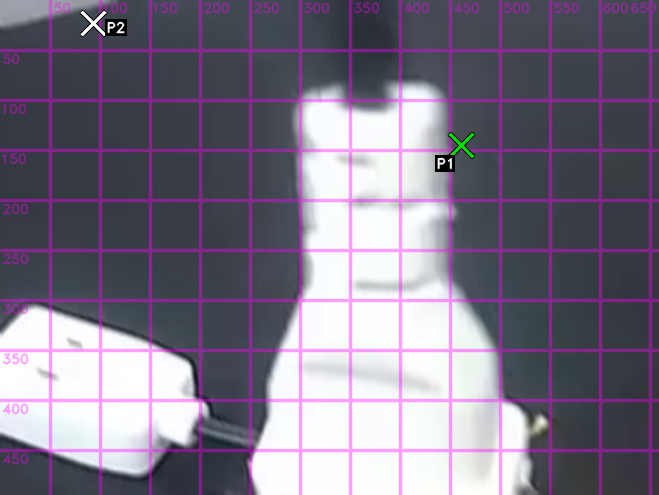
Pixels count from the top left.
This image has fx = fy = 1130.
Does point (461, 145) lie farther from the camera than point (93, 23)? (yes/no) no
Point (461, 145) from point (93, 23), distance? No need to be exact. 16 centimetres
